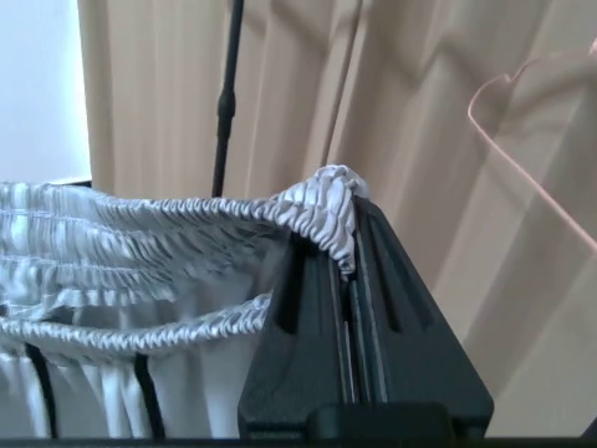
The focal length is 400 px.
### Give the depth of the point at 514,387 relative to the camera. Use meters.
0.690 meters

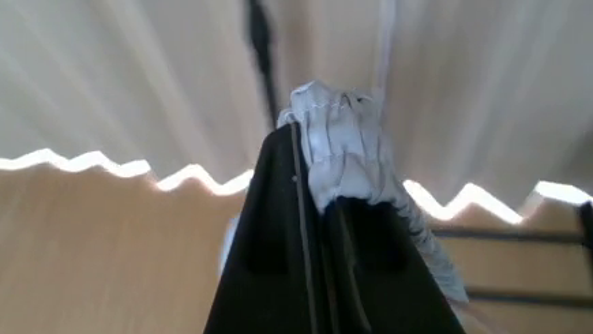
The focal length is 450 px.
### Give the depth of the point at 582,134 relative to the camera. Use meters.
0.947 meters

